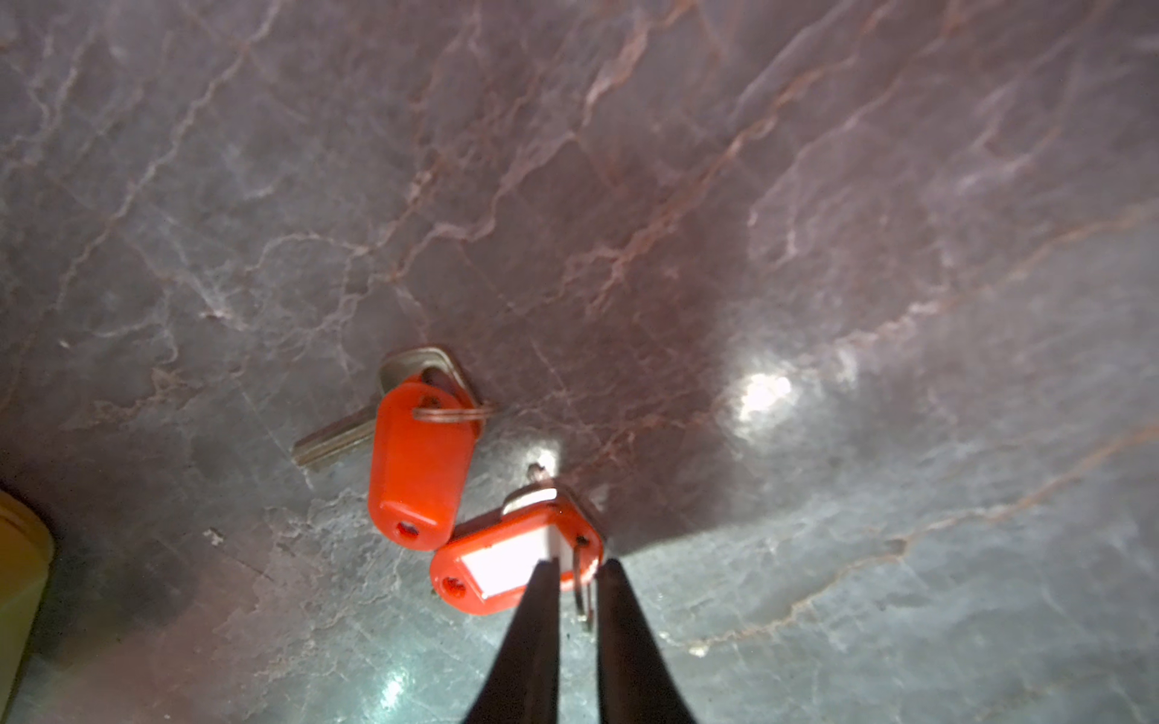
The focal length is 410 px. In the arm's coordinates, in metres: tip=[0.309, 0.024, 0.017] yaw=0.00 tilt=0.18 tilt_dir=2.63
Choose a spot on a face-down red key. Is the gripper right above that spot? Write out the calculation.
Face-down red key: at (421, 464)
Going straight down, the gripper lands at: (578, 564)
Gap right in the picture ≈ -0.036 m
Gap up in the picture ≈ 0.026 m
Picture right, in the arm's axes = (cos(yaw), sin(yaw)) = (cos(0.00), sin(0.00)) = (1.000, 0.000)
Picture up, in the arm's axes = (-sin(yaw), cos(yaw)) = (0.000, 1.000)
Move = gap right × picture right + gap up × picture up = -0.036 × (1.000, 0.000) + 0.026 × (0.000, 1.000) = (-0.036, 0.026) m
Target = tip + move = (0.309, 0.024) + (-0.036, 0.026) = (0.273, 0.050) m
Distance to move = √((-0.036)² + 0.026²) = 0.044 m
Lined up (within 0.02 m)? 0.044 ≥ 0.02, so no
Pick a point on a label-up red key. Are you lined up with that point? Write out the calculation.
Label-up red key: at (501, 560)
Going straight down, the gripper lands at: (578, 564)
Gap right in the picture ≈ -0.020 m
Gap up in the picture ≈ -0.002 m
Picture right, in the arm's axes = (cos(yaw), sin(yaw)) = (cos(0.00), sin(0.00)) = (1.000, 0.000)
Picture up, in the arm's axes = (-sin(yaw), cos(yaw)) = (0.000, 1.000)
Move = gap right × picture right + gap up × picture up = -0.020 × (1.000, 0.000) + (-0.002) × (0.000, 1.000) = (-0.020, -0.002) m
Target = tip + move = (0.309, 0.024) + (-0.020, -0.002) = (0.289, 0.022) m
Distance to move = √((-0.020)² + (-0.002)²) = 0.02010 m
Lined up (within 0.02 m)? 0.02010 ≥ 0.02, so no
